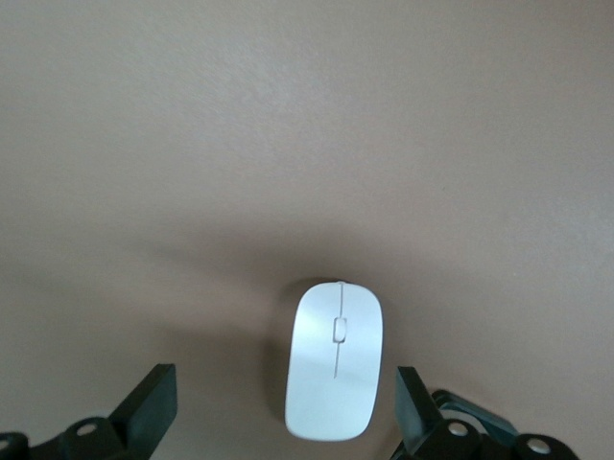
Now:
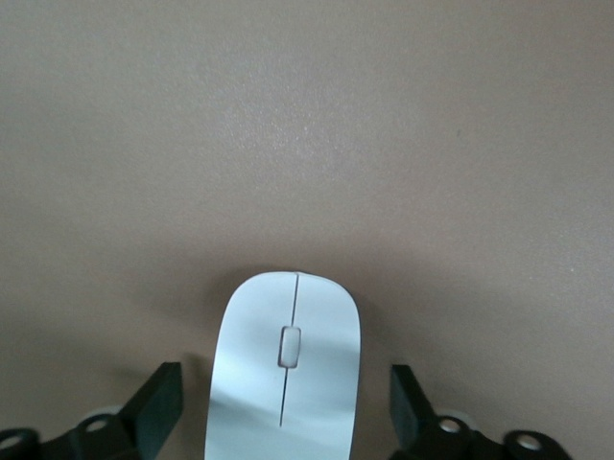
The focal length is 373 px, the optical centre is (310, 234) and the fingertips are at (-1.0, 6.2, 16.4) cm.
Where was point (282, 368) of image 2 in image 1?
[335, 343]
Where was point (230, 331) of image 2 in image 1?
[303, 319]
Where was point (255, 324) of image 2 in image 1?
[318, 316]
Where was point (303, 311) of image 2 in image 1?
[347, 308]
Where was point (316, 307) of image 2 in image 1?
[355, 305]
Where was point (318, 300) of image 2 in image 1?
[356, 301]
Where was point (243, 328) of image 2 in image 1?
[310, 318]
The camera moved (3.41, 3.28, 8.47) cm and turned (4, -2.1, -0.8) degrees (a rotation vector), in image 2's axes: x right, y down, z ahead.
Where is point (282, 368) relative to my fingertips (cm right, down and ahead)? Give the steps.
In image 1: (335, 343)
Lens distortion: small
Without the rotation = (335, 343) rotated by (-4, 2.1, 0.8) degrees = (348, 373)
Disparity in x = 348 - 282 = 66 px
Pixels from centre = 348 - 310 = 38 px
Depth = (focal length * move right - pixels from centre * move ahead) / disparity = (373 * 3.41 - 38 * 8.47) / 66 = (1271.93 - 321.86) / 66 = 950.07 / 66 = 14.4 cm
Right of the camera = (x - centre x) * depth / focal length = (282 - 310) * 14.4 / 373 = -1.1 cm
Down from the camera = (y - centre y) * depth / focal length = (368 - 234) * 14.4 / 373 = 5.2 cm
Offset = (right, down, depth) - fingertips = (-1.1, 5.2, 14.4) - (-1.0, 6.2, 16.4) = (-0.1, -1.0, -2.0) cm
Between the fingers? maybe
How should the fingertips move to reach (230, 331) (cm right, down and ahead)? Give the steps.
In image 1: (303, 319)
Lens distortion: small
Without the rotation = (303, 319) rotated by (-4, 2.1, 0.8) degrees = (315, 347)
Disparity in x = 315 - 230 = 85 px
Pixels from centre = 315 - 310 = 5 px
Depth = (focal length * move right - pixels from centre * move ahead) / disparity = (373 * 3.41 - 5 * 8.47) / 85 = (1271.93 - 42.35) / 85 = 1229.58 / 85 = 14.5 cm
Right of the camera = (x - centre x) * depth / focal length = (230 - 310) * 14.5 / 373 = -3.1 cm
Down from the camera = (y - centre y) * depth / focal length = (331 - 234) * 14.5 / 373 = 3.8 cm
Offset = (right, down, depth) - fingertips = (-3.1, 3.8, 14.5) - (-1.0, 6.2, 16.4) = (-2.1, -2.4, -1.9) cm
Between the fingers? no
